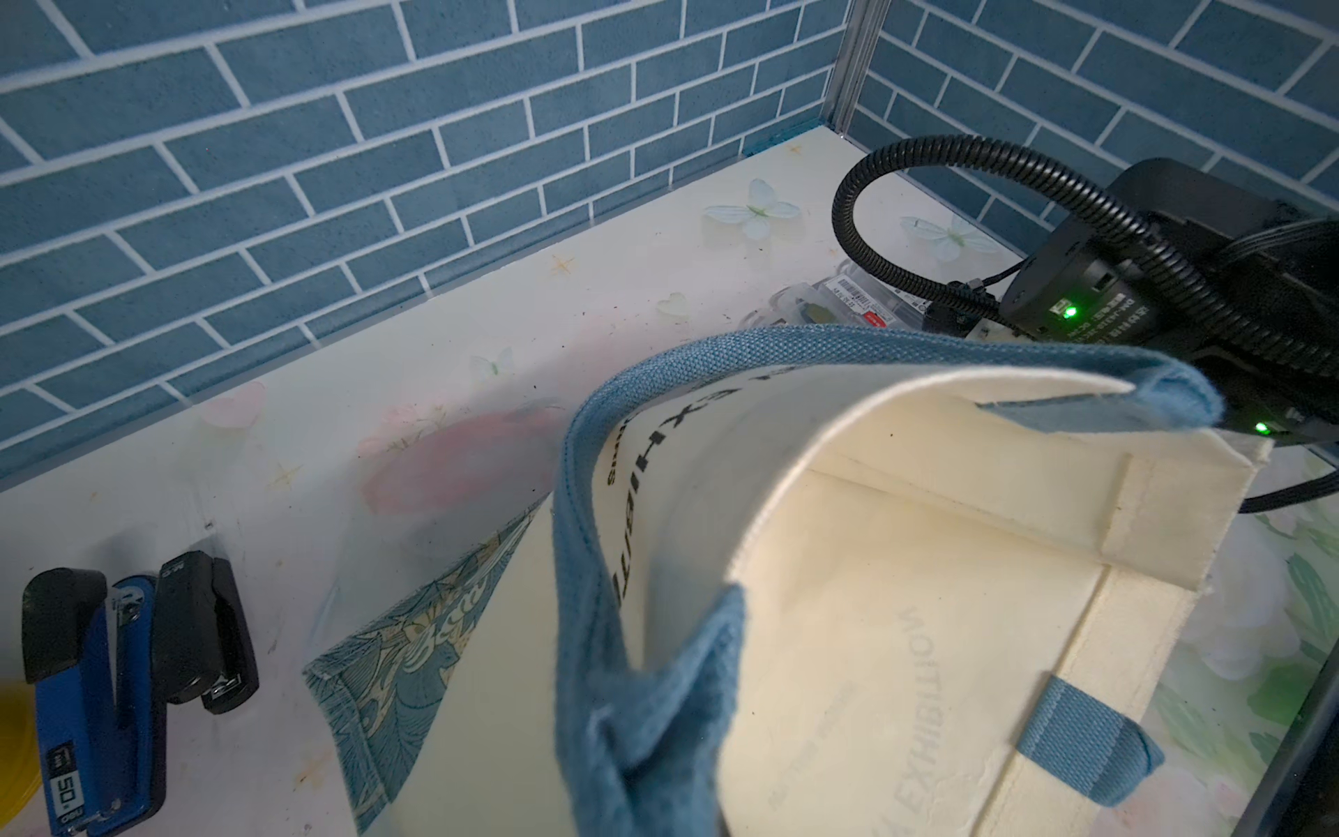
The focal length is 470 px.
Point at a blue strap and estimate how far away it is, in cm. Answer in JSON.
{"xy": [1081, 739], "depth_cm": 19.6}
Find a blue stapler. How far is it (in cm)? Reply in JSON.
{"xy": [123, 765], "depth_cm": 28.2}
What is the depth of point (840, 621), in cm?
21.8
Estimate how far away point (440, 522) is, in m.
0.382
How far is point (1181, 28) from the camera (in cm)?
44.1
